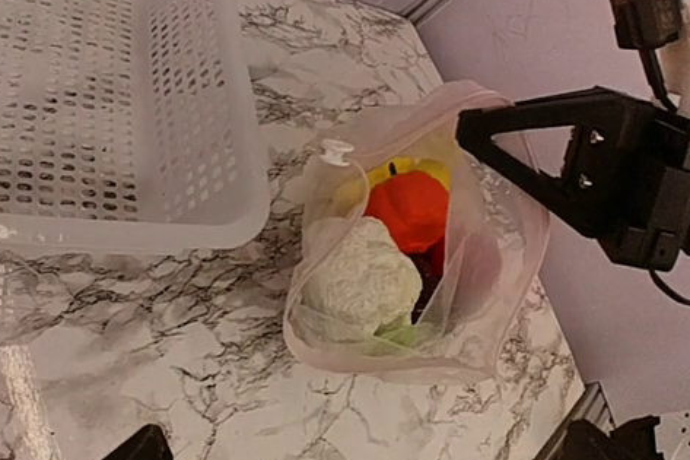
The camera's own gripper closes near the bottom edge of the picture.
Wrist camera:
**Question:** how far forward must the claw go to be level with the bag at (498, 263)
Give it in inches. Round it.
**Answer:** About 6 in.

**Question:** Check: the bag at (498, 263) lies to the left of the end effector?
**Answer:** No.

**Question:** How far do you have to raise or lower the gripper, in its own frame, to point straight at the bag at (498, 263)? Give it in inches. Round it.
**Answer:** 2 in down.

